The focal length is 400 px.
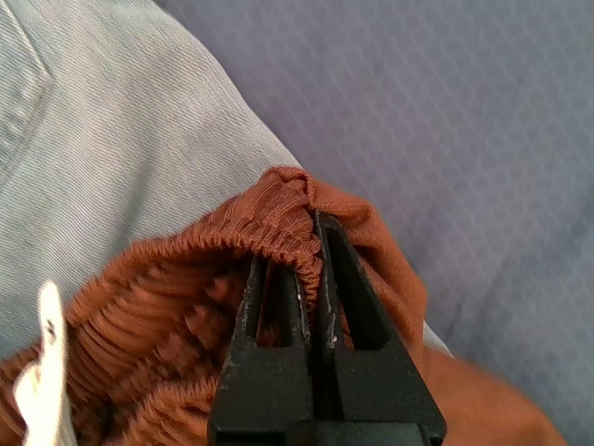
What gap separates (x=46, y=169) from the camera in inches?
6.80

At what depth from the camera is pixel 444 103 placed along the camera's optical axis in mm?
174

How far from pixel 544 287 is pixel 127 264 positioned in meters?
0.170

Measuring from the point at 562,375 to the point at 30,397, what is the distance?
20.5 cm

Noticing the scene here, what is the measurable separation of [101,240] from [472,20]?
0.612 feet

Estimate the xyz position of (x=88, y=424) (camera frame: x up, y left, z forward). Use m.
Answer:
(-0.083, 0.086, 0.156)

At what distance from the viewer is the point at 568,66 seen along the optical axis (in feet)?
0.566

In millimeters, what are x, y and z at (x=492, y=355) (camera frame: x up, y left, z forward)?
(-57, -84, 177)

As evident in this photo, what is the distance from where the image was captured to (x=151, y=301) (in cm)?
14.1

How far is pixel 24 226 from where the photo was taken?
0.174 meters

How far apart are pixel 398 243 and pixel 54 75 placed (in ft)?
0.560

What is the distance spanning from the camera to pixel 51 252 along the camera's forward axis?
0.175m

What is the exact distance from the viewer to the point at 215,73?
17.2 centimetres

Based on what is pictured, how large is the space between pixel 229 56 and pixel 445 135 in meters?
0.099

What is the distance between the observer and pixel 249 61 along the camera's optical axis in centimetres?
17.3

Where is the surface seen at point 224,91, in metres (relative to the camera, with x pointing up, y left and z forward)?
(0.057, 0.032, 0.172)

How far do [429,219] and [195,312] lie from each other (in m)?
0.106

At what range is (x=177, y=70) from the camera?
17.1 cm
